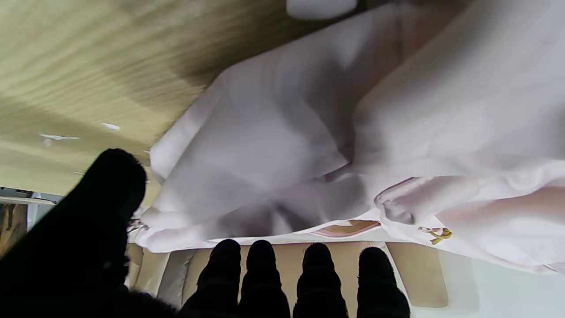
The distance between the lens and pixel (353, 55) is 3 inches.
The straight-line distance between pixel (292, 24) and pixel (353, 55) is 1 inch.
The estimated depth of pixel (328, 86) from the camera is 4 inches.
The distance from the camera to pixel (468, 272) comes out to 17 inches.
Seen from the camera, of pixel (292, 24) and pixel (463, 268) the further one is pixel (463, 268).
